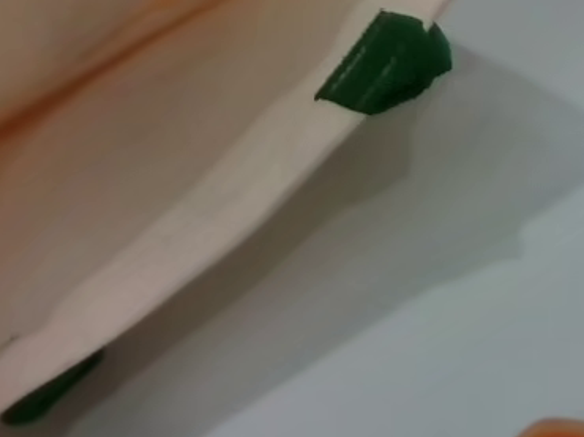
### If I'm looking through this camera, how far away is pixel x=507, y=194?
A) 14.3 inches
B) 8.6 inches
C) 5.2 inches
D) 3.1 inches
A)

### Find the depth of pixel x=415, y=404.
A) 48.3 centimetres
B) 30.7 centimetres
B)

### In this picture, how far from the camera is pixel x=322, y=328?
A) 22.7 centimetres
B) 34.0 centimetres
B)

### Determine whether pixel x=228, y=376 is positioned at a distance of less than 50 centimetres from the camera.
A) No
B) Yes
B)

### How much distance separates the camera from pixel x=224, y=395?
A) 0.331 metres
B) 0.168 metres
A)

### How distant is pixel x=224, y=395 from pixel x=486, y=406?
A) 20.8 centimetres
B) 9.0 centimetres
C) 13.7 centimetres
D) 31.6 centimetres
B)

